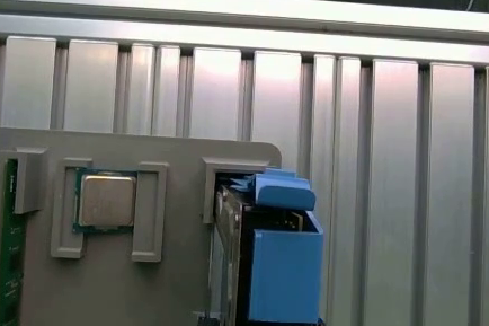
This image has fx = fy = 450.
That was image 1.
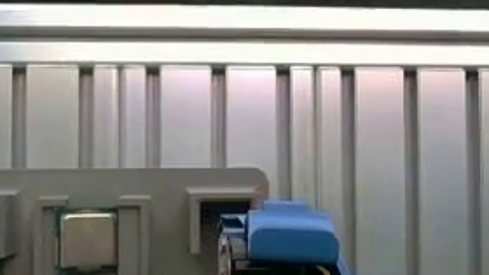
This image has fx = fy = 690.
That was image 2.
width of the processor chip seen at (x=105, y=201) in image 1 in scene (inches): 1.3
